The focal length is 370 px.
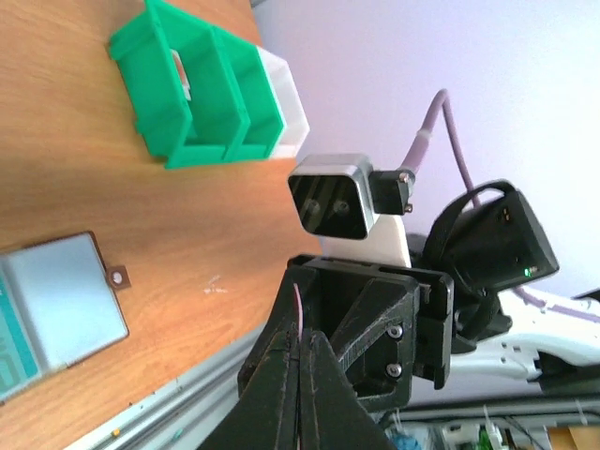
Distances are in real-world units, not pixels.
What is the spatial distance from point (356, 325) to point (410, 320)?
0.033 meters

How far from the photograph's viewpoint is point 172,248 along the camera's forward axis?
424mm

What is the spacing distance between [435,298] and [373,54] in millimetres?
694

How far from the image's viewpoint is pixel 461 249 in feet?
0.809

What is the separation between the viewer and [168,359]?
0.378 meters

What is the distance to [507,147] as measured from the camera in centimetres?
67.8

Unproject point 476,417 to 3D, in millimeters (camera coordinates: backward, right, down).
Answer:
(-719, 356, 387)

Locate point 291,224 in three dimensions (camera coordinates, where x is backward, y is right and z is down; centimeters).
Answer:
(-70.6, -1.1, 0.4)

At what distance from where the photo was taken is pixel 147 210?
40.7cm

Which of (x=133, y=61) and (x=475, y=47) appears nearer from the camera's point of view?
(x=133, y=61)

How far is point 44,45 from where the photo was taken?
1.154 ft

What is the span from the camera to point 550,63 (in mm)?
640

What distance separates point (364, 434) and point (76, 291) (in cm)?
30.7

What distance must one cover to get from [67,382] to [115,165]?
0.211 meters

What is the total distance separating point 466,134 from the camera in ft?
2.308

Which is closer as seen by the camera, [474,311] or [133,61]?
[474,311]

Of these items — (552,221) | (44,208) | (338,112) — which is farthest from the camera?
(338,112)

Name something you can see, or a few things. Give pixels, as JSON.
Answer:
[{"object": "card", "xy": [300, 314]}]
